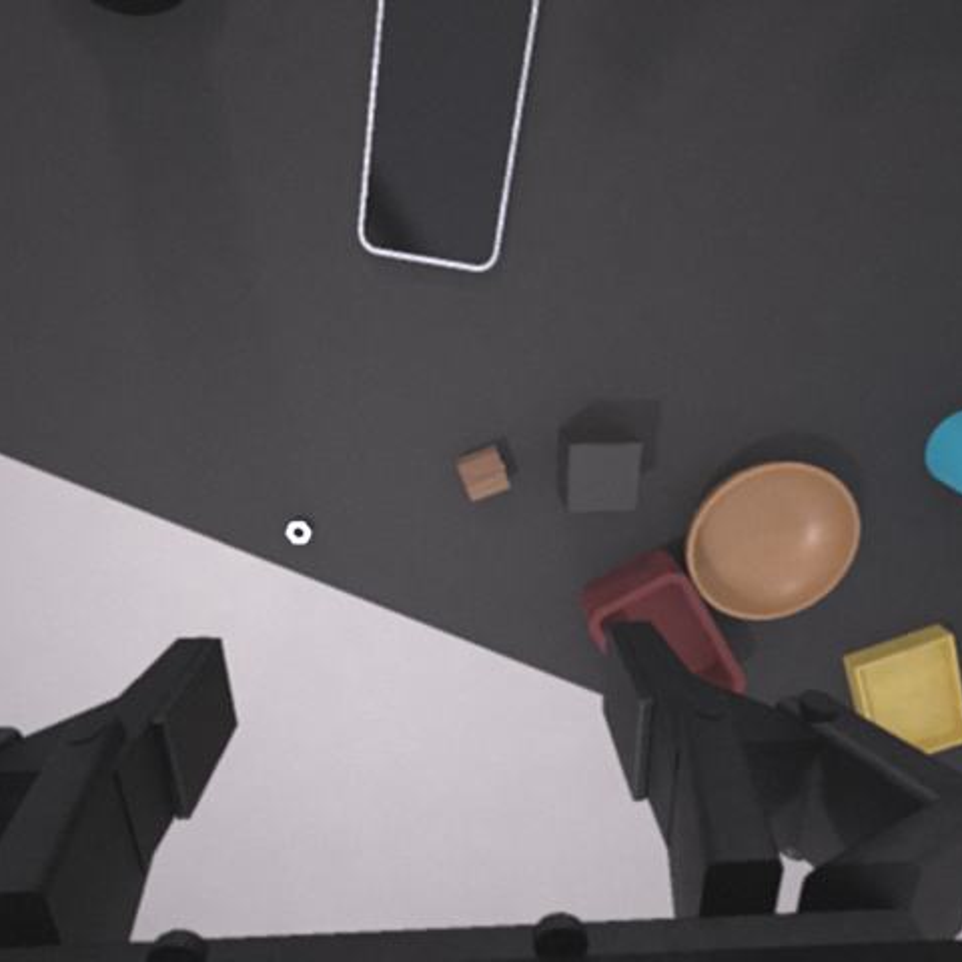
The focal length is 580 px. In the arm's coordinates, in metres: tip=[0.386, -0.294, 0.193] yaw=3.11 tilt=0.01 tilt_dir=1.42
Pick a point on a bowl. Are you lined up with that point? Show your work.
Bowl: at (772, 540)
Going straight down, the gripper lands at: (447, 403)
Gap right in the picture ≈ 0.211 m
Gap up in the picture ≈ -0.096 m
Picture right, in the arm's axes = (cos(yaw), sin(yaw)) = (cos(3.11), sin(3.11)) = (-1.000, 0.032)
Picture up, in the arm's axes = (-sin(yaw), cos(yaw)) = (-0.032, -1.000)
Move = gap right × picture right + gap up × picture up = 0.211 × (-1.000, 0.032) + (-0.096) × (-0.032, -1.000) = (-0.208, 0.103) m
New position = tip + move = (0.386, -0.294) + (-0.208, 0.103) = (0.178, -0.191) m
Length of the move = √((-0.208)² + 0.103²) = 0.232 m
Lined up (within 0.02 m)? 0.232 ≥ 0.02, so no
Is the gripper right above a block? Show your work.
Block: at (484, 473)
Going straight down, the gripper lands at: (447, 403)
Gap right in the picture ≈ 0.021 m
Gap up in the picture ≈ -0.041 m
Picture right, in the arm's axes = (cos(yaw), sin(yaw)) = (cos(3.11), sin(3.11)) = (-1.000, 0.032)
Picture up, in the arm's axes = (-sin(yaw), cos(yaw)) = (-0.032, -1.000)
Move = gap right × picture right + gap up × picture up = 0.021 × (-1.000, 0.032) + (-0.041) × (-0.032, -1.000) = (-0.020, 0.042) m
New position = tip + move = (0.386, -0.294) + (-0.020, 0.042) = (0.366, -0.252) m
Length of the move = √((-0.020)² + 0.042²) = 0.047 m
Lined up (within 0.02 m)? 0.047 ≥ 0.02, so no
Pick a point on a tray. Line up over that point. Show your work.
Tray: at (662, 612)
Going straight down, the gripper lands at: (447, 403)
Gap right in the picture ≈ 0.143 m
Gap up in the picture ≈ -0.150 m
Picture right, in the arm's axes = (cos(yaw), sin(yaw)) = (cos(3.11), sin(3.11)) = (-1.000, 0.032)
Picture up, in the arm's axes = (-sin(yaw), cos(yaw)) = (-0.032, -1.000)
Move = gap right × picture right + gap up × picture up = 0.143 × (-1.000, 0.032) + (-0.150) × (-0.032, -1.000) = (-0.138, 0.155) m
New position = tip + move = (0.386, -0.294) + (-0.138, 0.155) = (0.248, -0.139) m
Length of the move = √((-0.138)² + 0.155²) = 0.208 m
Lined up before moving (within 0.02 m)? 0.208 ≥ 0.02, so no
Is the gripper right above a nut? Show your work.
Nut: at (299, 524)
Going straight down, the gripper lands at: (447, 403)
Gap right in the picture ≈ -0.097 m
Gap up in the picture ≈ -0.074 m
Picture right, in the arm's axes = (cos(yaw), sin(yaw)) = (cos(3.11), sin(3.11)) = (-1.000, 0.032)
Picture up, in the arm's axes = (-sin(yaw), cos(yaw)) = (-0.032, -1.000)
Move = gap right × picture right + gap up × picture up = -0.097 × (-1.000, 0.032) + (-0.074) × (-0.032, -1.000) = (0.099, 0.071) m
New position = tip + move = (0.386, -0.294) + (0.099, 0.071) = (0.485, -0.223) m
Length of the move = √(0.099² + 0.071²) = 0.122 m
Lined up (within 0.02 m)? 0.122 ≥ 0.02, so no
